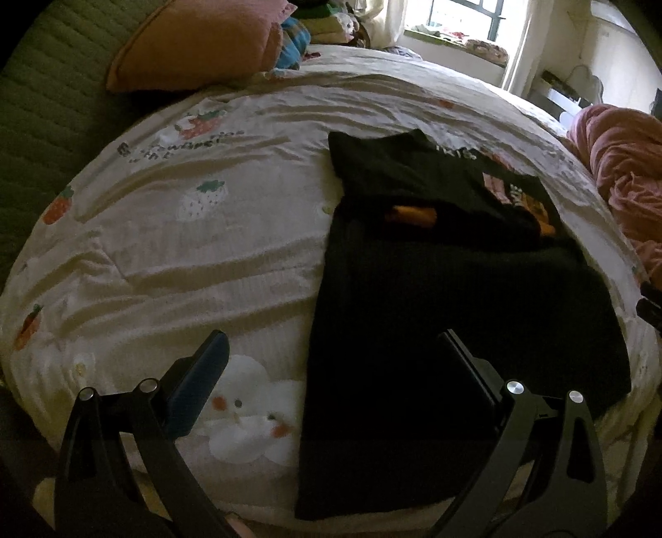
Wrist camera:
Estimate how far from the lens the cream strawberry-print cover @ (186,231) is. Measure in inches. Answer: 9.1in.
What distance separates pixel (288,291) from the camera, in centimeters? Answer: 19.5cm.
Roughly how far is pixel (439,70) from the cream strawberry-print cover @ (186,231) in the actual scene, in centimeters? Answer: 159.1cm.
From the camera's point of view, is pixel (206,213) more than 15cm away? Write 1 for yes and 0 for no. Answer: 1
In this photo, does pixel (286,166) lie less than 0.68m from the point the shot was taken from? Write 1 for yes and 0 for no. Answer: 1
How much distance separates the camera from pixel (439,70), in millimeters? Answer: 1071mm.
